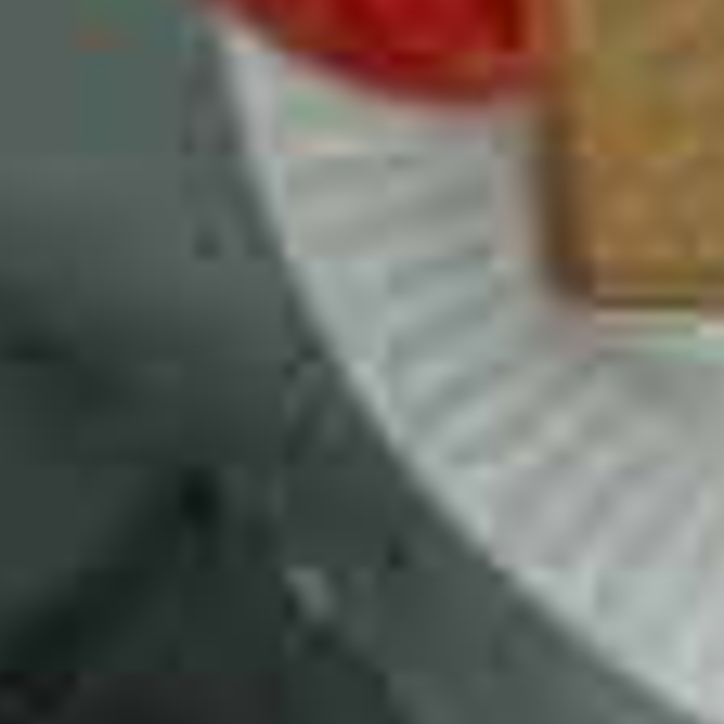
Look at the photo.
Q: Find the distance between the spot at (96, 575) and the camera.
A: 30.2 centimeters.
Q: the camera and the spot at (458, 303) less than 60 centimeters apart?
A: Yes.
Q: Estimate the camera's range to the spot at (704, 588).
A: 27.0 centimeters.
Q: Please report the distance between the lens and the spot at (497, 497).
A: 27.3 centimeters.
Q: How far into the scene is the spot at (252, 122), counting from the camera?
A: 26.1 centimeters.
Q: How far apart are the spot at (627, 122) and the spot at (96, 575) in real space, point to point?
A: 12.3 centimeters.
